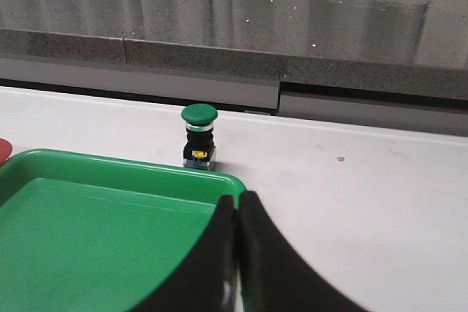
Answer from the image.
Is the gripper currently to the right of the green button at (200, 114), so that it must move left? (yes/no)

Yes.

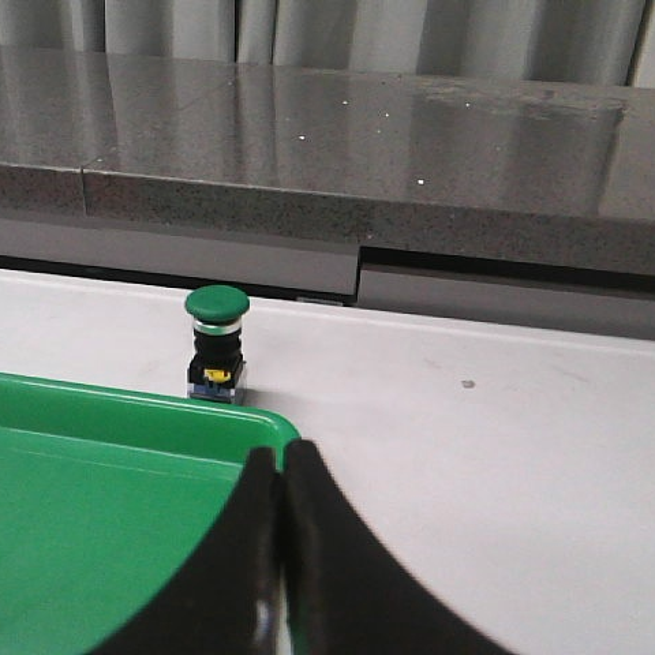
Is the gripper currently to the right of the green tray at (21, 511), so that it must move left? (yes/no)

Yes.

